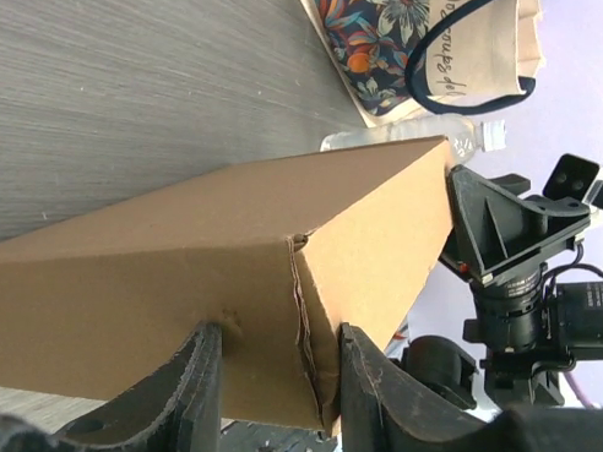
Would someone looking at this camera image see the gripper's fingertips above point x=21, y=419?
Yes.
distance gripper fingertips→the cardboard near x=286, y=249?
Roughly 3 cm.
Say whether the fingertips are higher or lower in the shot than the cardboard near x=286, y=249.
Lower.
